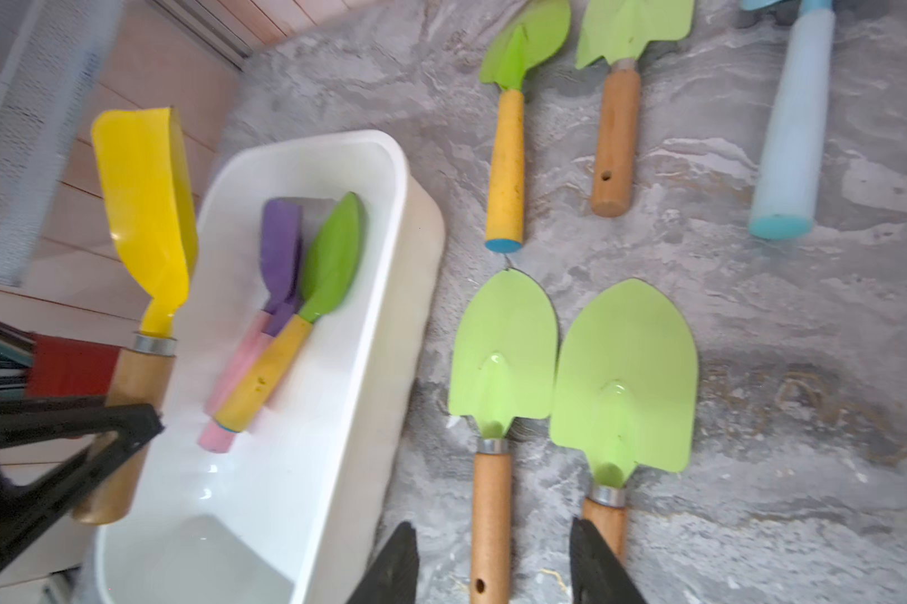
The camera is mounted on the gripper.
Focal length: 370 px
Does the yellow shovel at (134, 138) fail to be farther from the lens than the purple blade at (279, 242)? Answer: Yes.
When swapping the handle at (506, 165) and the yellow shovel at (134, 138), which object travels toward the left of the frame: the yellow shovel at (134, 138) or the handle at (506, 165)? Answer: The handle.
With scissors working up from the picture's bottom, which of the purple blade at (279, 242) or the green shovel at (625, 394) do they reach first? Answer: The green shovel.
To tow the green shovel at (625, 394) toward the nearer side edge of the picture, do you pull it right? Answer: Yes.
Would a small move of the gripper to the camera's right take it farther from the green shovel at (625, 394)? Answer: No.
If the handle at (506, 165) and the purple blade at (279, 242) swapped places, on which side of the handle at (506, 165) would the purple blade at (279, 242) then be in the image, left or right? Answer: Right.
